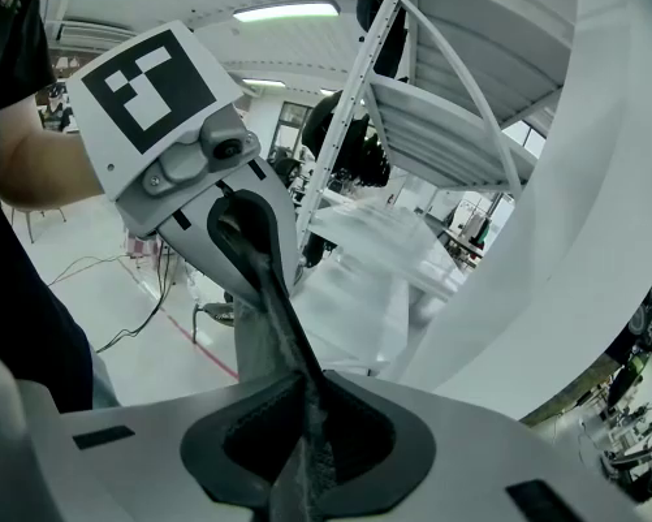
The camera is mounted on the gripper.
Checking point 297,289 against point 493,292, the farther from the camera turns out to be point 297,289.
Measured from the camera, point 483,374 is 263 mm away.
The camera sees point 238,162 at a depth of 126 mm.
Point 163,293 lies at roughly 1239 mm from the camera.
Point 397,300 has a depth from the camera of 1237 mm.
